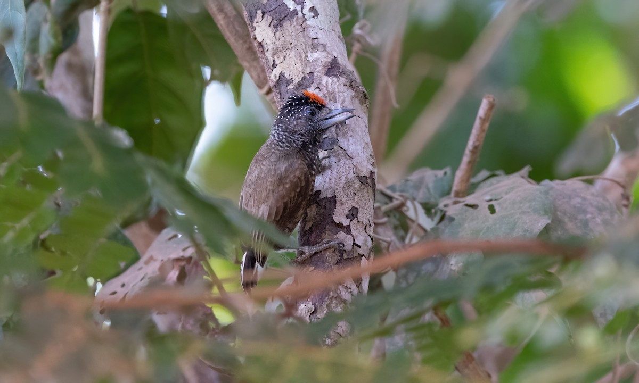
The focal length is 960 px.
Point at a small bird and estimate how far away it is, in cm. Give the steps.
Position in the image: (285, 171)
Edge pixels: (243, 288), (316, 94)
Apparent size = sqrt((316 - 243)^2 + (288 - 94)^2) = 207 px
Real size ≈ 8.7 cm
Distance from the camera = focal length * real size / apparent size = 960 * 8.7 / 207 = 40.3 cm
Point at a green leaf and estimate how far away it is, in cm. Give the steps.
Position in the image: (151, 87)
Edge pixels: (124, 10), (179, 165)
Apparent size = sqrt((179 - 124)^2 + (165 - 10)^2) = 164 px
Real size ≈ 8.1 cm
Distance from the camera = focal length * real size / apparent size = 960 * 8.1 / 164 = 47.4 cm
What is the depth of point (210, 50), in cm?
44.9
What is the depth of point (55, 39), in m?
0.438
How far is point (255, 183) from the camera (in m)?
0.410
